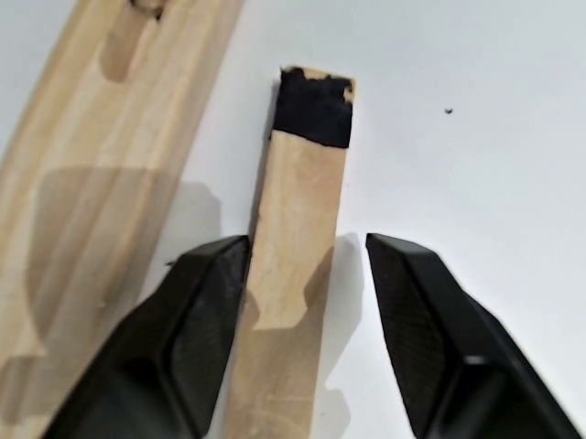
The actual distance between the surface at <241, 363> and the surface at <320, 111> is close to 0.09 m.
The surface at <13, 369> has a depth from the camera of 0.07 m.
In this image, the depth of the surface at <320, 111> is roughly 0.10 m.
From where the picture was taken, the surface at <53, 198> is about 0.08 m away.
The surface at <241, 363> has a depth from the camera of 0.09 m.
The estimated depth of the surface at <285, 337> from the camera is 0.09 m.
